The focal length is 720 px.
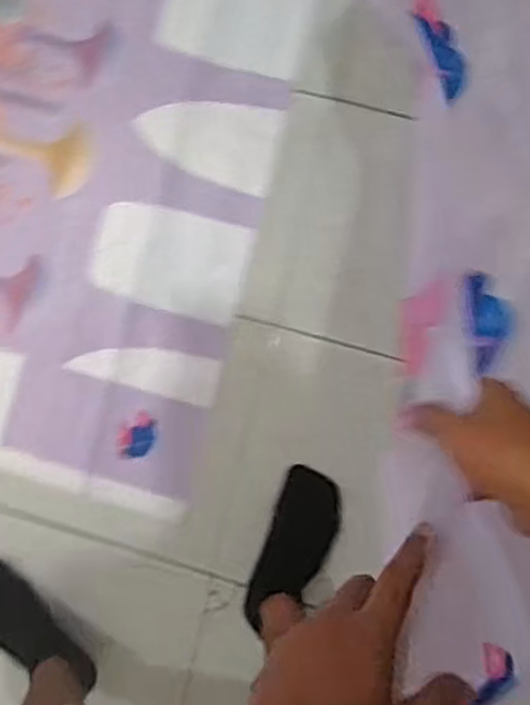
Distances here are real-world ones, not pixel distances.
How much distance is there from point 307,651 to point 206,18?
101.8cm

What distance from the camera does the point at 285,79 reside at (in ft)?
3.888

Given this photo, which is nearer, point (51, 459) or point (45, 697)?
point (45, 697)

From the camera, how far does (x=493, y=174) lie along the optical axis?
742 mm

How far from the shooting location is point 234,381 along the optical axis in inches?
48.53

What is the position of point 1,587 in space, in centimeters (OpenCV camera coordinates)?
(-40.7, 35.1, 115.8)

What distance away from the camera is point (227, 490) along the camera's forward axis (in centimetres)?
123.3

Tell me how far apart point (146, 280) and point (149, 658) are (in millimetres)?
597

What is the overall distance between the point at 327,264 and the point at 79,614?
0.692m

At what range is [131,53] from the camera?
117.4 cm

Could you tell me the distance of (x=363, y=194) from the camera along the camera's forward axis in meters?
1.241

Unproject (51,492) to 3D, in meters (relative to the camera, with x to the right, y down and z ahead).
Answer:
(-0.354, 0.226, 1.227)

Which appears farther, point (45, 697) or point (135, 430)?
point (135, 430)

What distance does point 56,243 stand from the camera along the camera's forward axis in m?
1.181

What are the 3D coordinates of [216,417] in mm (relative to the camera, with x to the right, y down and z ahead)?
(-84, 98, 1222)

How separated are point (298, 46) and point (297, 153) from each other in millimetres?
181

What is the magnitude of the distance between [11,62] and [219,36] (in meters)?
0.367

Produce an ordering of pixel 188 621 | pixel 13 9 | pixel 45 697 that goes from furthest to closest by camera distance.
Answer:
1. pixel 188 621
2. pixel 13 9
3. pixel 45 697

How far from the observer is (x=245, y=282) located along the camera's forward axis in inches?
48.39

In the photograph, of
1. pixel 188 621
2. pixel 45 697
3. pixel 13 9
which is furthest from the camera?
pixel 188 621

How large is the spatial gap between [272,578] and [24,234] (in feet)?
2.207

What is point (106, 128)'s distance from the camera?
117.1cm

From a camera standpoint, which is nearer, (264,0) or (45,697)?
(45,697)
